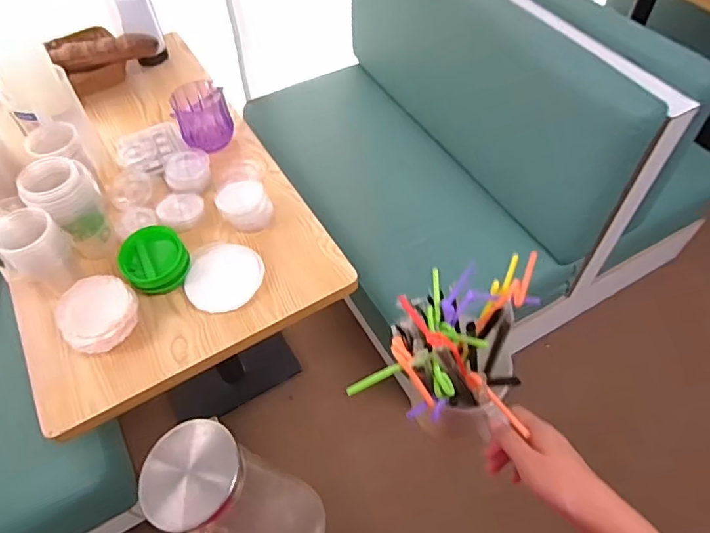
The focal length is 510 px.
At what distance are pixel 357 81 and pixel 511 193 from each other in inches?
34.47

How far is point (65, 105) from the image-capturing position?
109.4cm

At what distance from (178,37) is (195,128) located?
1.880 ft

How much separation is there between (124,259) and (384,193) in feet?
2.558

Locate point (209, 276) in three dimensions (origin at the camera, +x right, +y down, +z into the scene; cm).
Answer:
(-28.7, 2.0, 99.7)

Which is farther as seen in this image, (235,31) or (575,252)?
(235,31)

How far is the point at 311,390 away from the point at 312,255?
733 millimetres

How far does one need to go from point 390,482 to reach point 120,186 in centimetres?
107.1

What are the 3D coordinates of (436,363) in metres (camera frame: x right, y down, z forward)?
(0.079, 0.095, 0.491)

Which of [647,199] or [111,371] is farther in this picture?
[647,199]

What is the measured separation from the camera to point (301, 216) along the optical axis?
1098 millimetres

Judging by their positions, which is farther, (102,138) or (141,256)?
(102,138)

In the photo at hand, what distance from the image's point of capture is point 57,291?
0.966 meters

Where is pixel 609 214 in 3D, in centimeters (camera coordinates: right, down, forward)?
(61.2, -12.5, 121.4)

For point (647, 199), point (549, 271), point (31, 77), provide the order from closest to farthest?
1. point (31, 77)
2. point (647, 199)
3. point (549, 271)

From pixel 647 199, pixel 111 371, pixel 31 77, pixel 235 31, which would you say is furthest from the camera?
pixel 235 31

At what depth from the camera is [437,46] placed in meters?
1.419

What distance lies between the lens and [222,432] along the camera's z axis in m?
0.446

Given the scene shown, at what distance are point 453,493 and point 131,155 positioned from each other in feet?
4.018

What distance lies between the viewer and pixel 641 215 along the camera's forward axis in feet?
4.277

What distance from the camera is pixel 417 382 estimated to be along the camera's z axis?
19.40 inches

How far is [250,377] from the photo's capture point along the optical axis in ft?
5.319

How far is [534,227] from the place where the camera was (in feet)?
4.345
